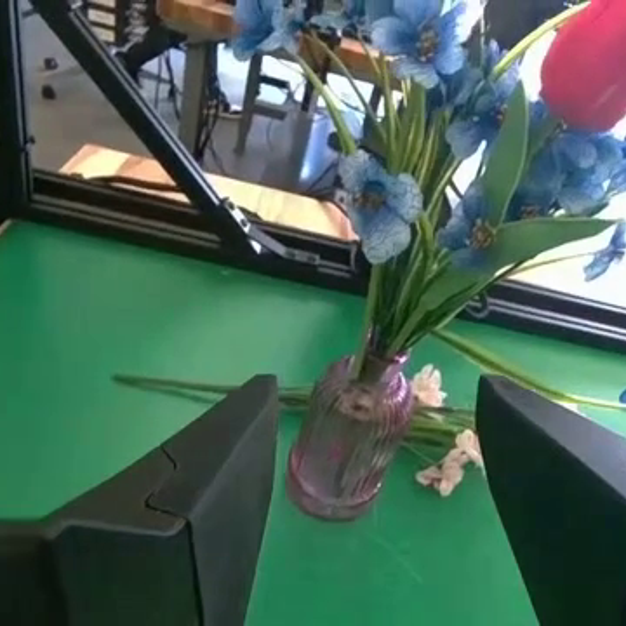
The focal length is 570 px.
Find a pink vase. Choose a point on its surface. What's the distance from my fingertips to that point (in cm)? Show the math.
Where the fingertips would meet: pixel (393, 403), depth ≈ 10.9 cm
Pink vase: pixel (359, 414), depth ≈ 31.1 cm
Forward = object depth - fingertip depth = 31.1 - 10.9 = 20.2 cm
Right of the fingertips ≈ 0.1 cm
Down from the fingertips ≈ 4.1 cm
Straight-line distance = √(forward² + right² + down²) = √(20.2² + 0.1² + 4.1²) = 20.6 cm
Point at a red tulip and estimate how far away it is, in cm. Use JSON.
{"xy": [616, 49], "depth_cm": 14.6}
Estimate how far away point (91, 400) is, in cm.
39.1
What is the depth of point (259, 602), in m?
0.31
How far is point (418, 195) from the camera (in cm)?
19.3
